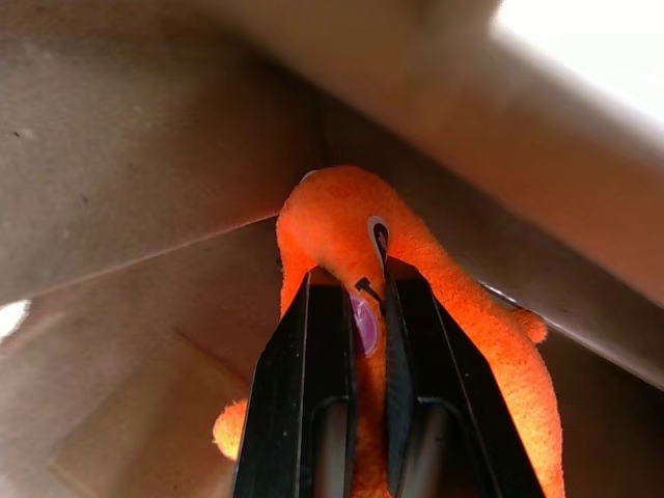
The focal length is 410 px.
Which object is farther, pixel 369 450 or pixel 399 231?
pixel 399 231

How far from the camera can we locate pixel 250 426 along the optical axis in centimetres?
6.1

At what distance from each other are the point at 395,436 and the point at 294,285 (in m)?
0.04

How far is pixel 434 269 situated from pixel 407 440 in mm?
49

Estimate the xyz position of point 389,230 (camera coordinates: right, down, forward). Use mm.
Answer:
(15, -4, 99)

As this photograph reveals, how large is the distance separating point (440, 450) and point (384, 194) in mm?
61

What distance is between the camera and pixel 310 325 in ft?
0.23

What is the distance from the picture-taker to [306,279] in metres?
0.08

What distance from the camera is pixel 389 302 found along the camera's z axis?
0.08 meters

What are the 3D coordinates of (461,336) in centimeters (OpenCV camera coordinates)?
(2.3, 1.6, 7.1)

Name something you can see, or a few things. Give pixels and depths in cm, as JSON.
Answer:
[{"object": "orange toy", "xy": [343, 233], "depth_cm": 8.7}]

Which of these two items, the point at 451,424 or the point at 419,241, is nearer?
the point at 451,424

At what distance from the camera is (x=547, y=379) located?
0.11 meters

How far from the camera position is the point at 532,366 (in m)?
0.10

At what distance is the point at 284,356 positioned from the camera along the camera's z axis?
68 mm

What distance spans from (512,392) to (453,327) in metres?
0.04

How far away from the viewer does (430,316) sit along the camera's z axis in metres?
0.07
